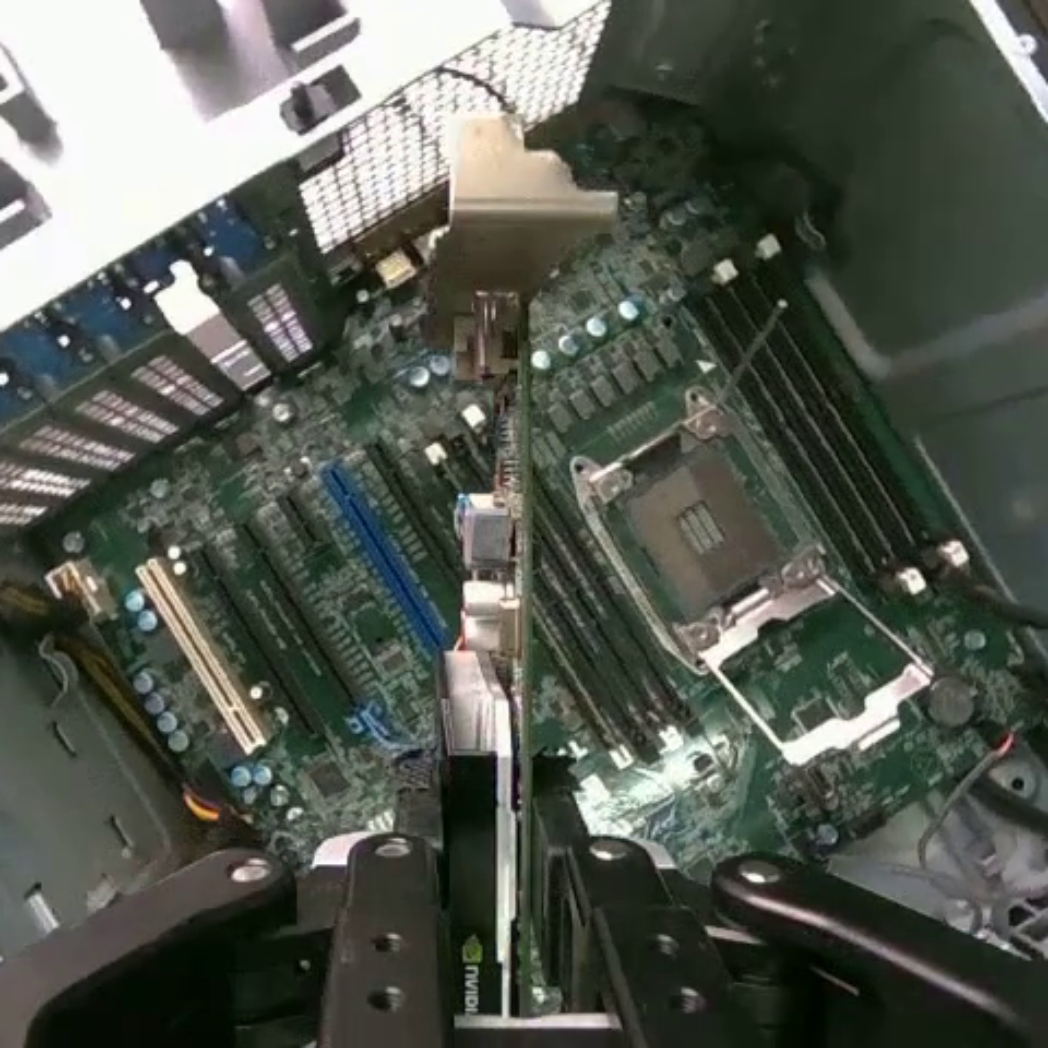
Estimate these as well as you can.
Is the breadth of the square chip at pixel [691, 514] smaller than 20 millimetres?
no
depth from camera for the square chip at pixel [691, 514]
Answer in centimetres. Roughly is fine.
35 centimetres
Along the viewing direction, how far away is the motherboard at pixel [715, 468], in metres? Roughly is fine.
0.35 metres
